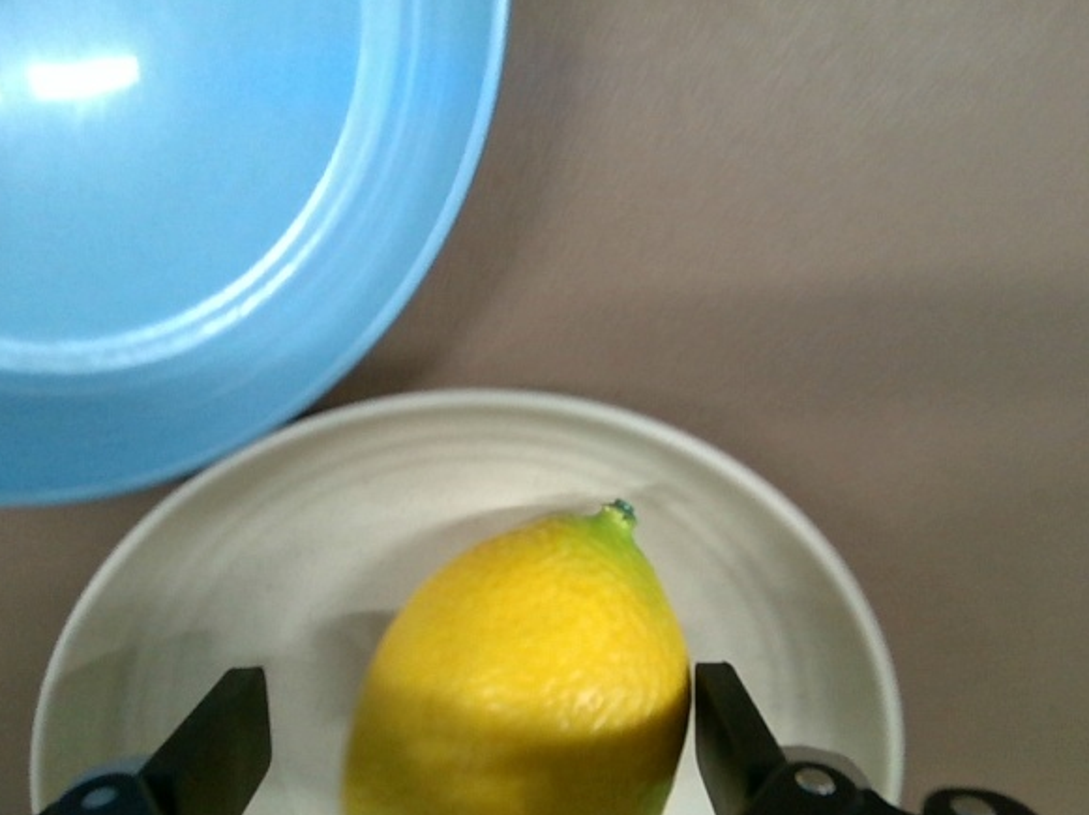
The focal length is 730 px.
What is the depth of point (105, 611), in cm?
13.7
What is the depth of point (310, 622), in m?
0.16
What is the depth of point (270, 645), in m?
0.16
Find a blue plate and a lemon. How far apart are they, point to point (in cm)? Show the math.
Blue plate: at (199, 165), depth ≈ 14.4 cm
Lemon: at (523, 707), depth ≈ 12.5 cm
Gap across the image ≈ 12.0 cm
Depth gap = 14.4 - 12.5 = 1.9 cm
Distance = sqrt(gap across the image^2 + depth gap^2) = sqrt(12.0^2 + 1.9^2) = 12.1 cm
